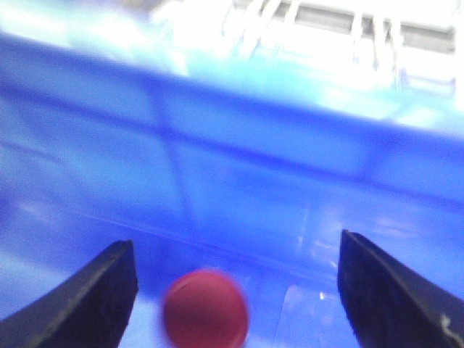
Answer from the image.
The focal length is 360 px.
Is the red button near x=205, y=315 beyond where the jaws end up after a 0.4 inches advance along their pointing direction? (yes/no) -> Yes.
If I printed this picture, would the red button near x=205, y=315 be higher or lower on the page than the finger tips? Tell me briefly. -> The red button near x=205, y=315 is lower in the picture.
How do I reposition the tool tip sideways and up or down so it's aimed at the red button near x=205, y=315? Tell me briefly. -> Move 0.5 inches left and 1.8 inches down to align with the red button near x=205, y=315.
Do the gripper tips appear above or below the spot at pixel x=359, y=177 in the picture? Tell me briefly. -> The gripper tips appear below the spot at pixel x=359, y=177 in the picture.
